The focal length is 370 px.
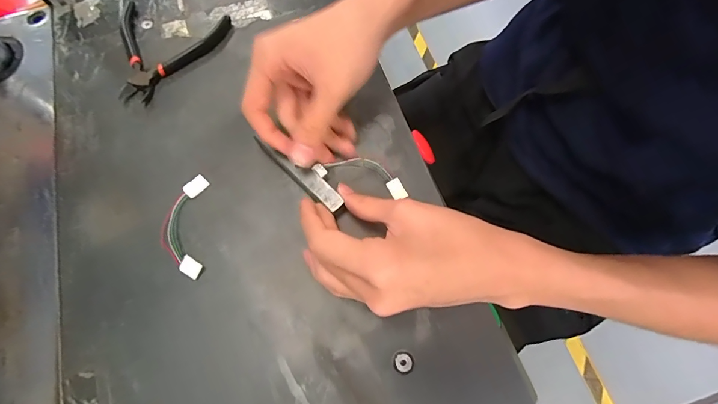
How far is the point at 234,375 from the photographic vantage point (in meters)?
0.26

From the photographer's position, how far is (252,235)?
291 mm

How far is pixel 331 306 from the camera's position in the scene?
26.9 centimetres

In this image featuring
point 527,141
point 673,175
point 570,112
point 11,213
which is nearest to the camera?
point 11,213

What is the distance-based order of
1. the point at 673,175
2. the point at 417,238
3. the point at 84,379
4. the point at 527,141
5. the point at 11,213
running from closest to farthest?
1. the point at 417,238
2. the point at 84,379
3. the point at 11,213
4. the point at 673,175
5. the point at 527,141

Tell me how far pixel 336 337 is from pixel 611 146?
0.33 metres

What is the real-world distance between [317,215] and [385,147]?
0.11m

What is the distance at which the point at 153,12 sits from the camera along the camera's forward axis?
387 mm

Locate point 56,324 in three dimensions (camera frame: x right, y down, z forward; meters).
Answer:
(-0.217, 0.088, 0.269)

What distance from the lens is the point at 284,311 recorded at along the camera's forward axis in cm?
26.8

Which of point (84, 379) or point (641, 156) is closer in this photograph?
point (84, 379)

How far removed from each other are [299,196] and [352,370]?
0.444 feet

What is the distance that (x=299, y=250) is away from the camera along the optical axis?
0.946 ft

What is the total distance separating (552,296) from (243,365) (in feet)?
0.70

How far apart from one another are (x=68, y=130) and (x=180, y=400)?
0.25 meters

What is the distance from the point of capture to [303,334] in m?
0.26

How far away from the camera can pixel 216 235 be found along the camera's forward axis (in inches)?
11.41

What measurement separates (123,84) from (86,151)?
0.07 meters

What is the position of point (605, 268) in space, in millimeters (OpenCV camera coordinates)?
(163, 44, 247)

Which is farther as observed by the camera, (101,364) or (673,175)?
(673,175)

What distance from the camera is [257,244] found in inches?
11.38

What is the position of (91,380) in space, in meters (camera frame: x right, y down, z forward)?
(-0.183, 0.122, 0.256)

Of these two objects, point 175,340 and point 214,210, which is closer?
point 175,340
